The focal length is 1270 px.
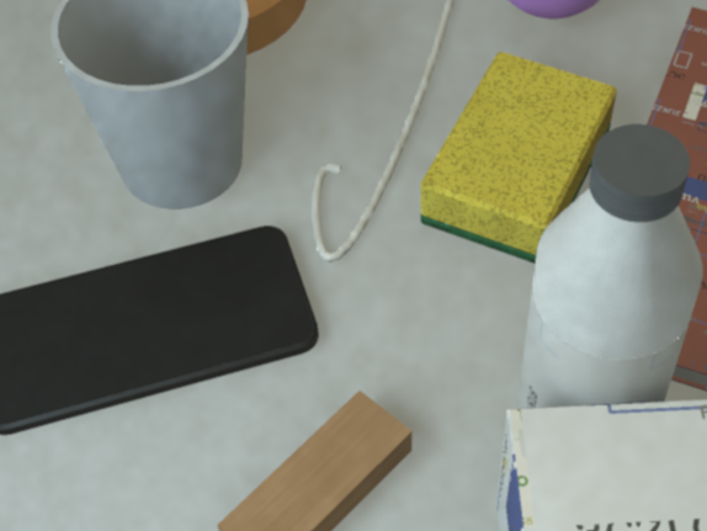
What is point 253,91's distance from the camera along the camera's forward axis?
2.190ft

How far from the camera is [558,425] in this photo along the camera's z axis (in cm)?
45.4

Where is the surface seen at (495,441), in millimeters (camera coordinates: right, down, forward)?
(61, 75, 538)

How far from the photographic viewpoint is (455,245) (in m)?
0.60

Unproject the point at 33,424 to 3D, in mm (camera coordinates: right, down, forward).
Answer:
(-137, 68, 547)

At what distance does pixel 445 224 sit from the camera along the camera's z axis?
23.72 inches

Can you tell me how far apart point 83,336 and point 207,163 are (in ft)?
0.33

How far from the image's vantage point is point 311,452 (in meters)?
0.52

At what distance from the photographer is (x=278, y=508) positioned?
19.90 inches

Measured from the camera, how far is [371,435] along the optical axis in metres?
0.52

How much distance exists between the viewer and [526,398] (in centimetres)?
49.6

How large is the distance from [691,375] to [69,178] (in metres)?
0.32

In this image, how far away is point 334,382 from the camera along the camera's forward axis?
559 mm

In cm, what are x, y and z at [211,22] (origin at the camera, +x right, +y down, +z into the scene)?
(-6.7, -11.5, 60.4)
